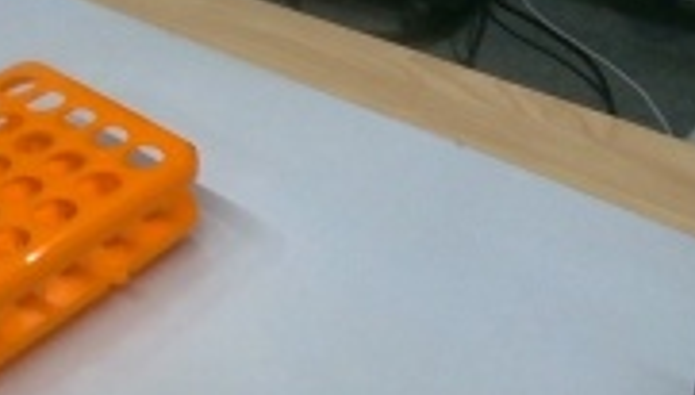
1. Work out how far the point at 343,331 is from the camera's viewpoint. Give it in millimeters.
around 327 millimeters
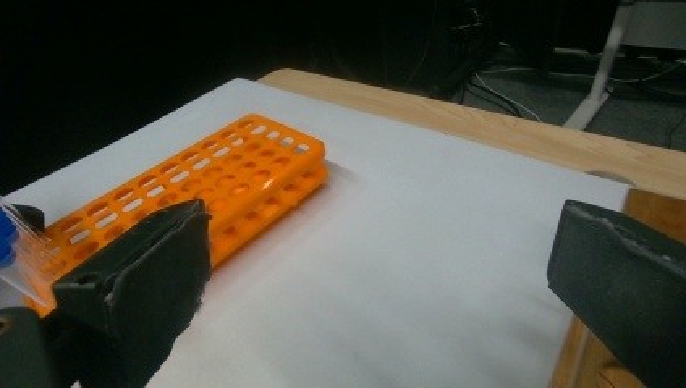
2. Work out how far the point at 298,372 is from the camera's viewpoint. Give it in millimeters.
around 217 millimeters
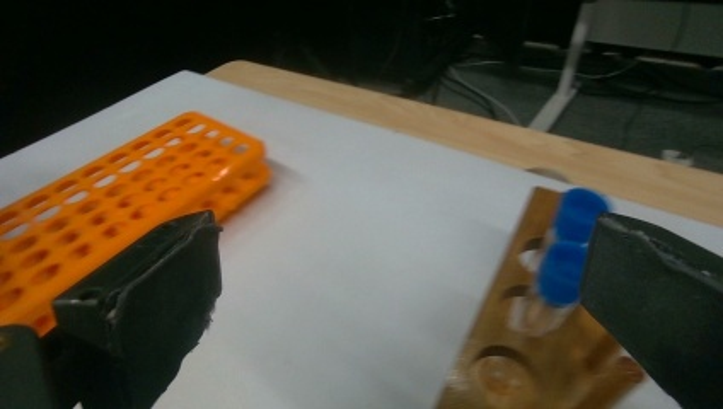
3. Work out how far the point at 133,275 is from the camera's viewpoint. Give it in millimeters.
around 60 millimeters
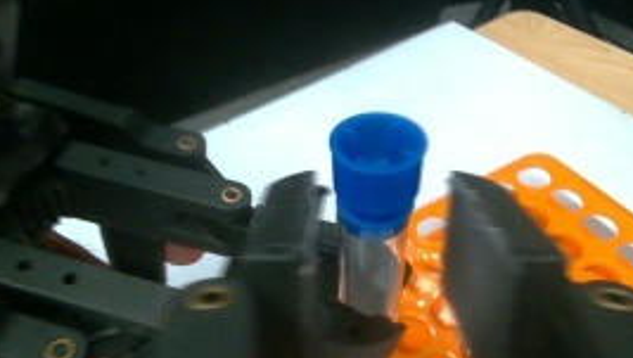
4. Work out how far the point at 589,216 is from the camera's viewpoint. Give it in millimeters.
around 259 millimeters
